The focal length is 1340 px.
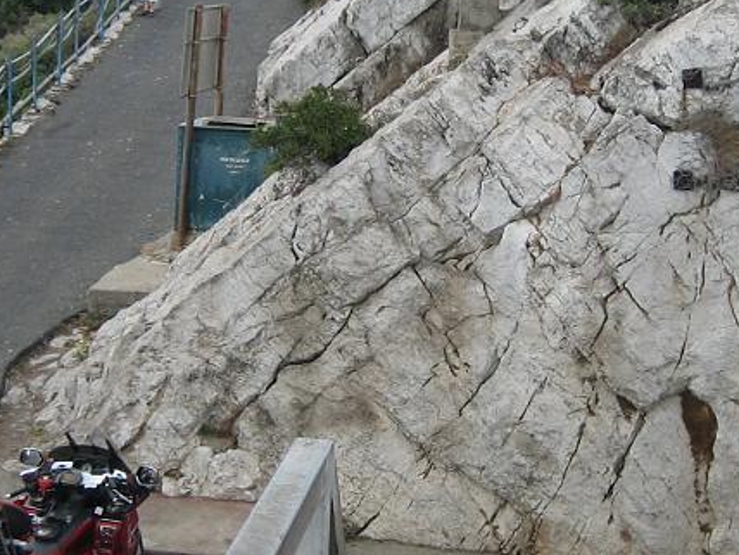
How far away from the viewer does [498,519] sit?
10.5m

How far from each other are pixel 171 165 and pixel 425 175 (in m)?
7.25

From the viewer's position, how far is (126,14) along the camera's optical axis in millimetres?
23473

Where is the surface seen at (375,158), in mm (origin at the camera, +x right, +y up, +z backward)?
(53, 974, -10987)

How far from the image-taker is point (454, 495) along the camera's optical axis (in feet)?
34.7

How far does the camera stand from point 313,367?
10976mm

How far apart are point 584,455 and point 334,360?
2.17 meters

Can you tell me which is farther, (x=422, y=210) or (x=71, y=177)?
(x=71, y=177)

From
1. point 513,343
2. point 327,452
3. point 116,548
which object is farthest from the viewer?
point 513,343

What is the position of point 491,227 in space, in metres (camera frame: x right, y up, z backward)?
(0.97, 0.40, -10.64)

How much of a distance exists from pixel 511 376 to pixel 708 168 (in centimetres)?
221

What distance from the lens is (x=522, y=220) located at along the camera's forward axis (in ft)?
34.6

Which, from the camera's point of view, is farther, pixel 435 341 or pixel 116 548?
pixel 435 341

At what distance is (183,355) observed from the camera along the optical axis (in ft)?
36.7

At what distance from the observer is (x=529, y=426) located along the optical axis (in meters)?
10.4

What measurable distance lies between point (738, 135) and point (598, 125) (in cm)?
108

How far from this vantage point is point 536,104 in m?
10.7

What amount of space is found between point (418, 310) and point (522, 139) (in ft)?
5.24

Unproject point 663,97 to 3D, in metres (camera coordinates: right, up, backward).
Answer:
(2.27, 1.38, -10.26)

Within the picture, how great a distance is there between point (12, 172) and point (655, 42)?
31.3ft

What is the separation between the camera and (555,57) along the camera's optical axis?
429 inches

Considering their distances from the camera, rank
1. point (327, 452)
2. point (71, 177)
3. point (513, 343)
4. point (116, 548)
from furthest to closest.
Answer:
point (71, 177), point (513, 343), point (116, 548), point (327, 452)
